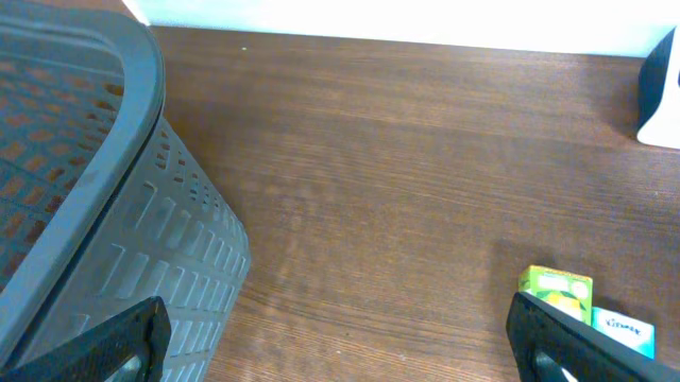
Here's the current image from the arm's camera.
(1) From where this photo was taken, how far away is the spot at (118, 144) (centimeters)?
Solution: roughly 14.8 cm
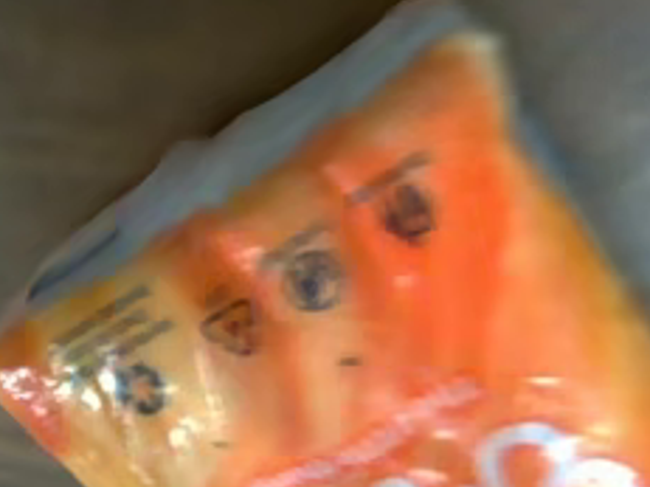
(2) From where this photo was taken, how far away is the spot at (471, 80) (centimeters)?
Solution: roughly 8.0 cm
